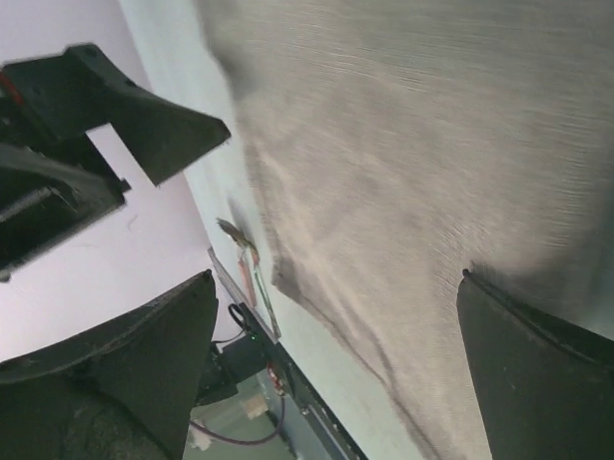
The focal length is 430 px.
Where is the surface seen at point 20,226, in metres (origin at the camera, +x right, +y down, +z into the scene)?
(-0.139, -0.002, 0.219)

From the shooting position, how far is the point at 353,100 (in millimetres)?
178

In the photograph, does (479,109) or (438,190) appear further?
(438,190)

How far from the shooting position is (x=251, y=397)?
1074mm

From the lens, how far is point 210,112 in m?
0.423

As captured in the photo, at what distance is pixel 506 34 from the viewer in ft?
0.335

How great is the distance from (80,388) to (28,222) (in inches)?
6.95

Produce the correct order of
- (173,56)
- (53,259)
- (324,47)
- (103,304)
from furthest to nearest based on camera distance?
(103,304) → (53,259) → (173,56) → (324,47)

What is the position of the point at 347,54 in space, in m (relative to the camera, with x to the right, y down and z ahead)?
(0.016, -0.069, 0.169)

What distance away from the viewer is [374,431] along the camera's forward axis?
36.6 cm

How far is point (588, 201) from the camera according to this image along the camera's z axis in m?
0.100

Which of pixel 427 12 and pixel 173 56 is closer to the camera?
pixel 427 12

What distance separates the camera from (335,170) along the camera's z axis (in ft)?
0.729

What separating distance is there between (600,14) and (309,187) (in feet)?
0.634

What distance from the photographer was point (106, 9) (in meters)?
0.712

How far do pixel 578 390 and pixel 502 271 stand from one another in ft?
0.231

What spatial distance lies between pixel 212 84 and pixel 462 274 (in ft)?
0.963

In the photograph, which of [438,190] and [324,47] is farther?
[324,47]

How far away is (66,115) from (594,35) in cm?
28.6

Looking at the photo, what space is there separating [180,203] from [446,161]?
0.796 m

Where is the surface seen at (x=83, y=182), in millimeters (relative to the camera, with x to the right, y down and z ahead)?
(-97, -21, 196)

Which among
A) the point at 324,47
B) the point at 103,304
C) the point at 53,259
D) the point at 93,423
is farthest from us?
the point at 103,304

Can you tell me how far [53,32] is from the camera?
0.696m
